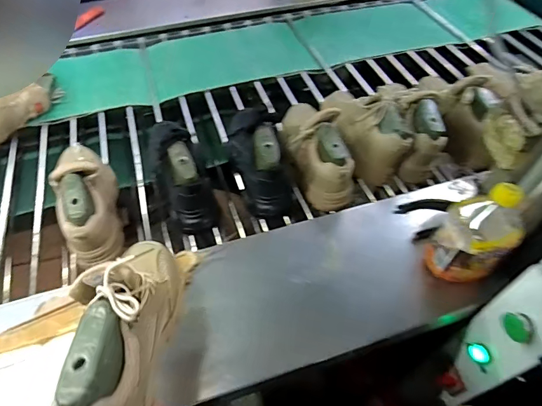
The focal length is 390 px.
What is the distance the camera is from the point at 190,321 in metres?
0.652

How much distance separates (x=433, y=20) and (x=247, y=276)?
52.48 inches

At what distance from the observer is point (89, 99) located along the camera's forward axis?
1.057 meters

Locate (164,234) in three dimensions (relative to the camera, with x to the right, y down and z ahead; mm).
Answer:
(-325, 96, 1181)

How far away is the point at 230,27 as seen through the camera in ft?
4.345

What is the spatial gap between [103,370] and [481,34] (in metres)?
1.610

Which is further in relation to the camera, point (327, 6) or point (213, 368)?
point (327, 6)

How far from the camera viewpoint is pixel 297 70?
1.159m

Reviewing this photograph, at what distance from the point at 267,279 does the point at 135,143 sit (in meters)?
0.520

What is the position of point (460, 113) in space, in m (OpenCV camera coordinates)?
(0.432, -0.206, 0.911)

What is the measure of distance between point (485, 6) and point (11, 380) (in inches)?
76.07

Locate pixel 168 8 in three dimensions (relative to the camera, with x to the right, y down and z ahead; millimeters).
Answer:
(-376, -713, 1366)

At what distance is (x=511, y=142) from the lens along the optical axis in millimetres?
671

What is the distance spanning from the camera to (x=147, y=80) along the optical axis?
110.9 centimetres

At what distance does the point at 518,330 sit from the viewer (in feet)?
1.925

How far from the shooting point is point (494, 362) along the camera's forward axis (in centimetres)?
68.5

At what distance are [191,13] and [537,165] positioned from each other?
1190mm

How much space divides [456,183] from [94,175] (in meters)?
0.744

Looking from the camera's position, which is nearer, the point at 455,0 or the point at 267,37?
the point at 267,37

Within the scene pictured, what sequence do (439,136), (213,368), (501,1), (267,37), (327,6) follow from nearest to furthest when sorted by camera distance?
(213,368), (439,136), (267,37), (327,6), (501,1)

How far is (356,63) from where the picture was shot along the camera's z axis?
1227 mm

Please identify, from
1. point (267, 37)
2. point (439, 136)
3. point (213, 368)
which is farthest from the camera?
point (267, 37)

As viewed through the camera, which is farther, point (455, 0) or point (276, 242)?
point (455, 0)
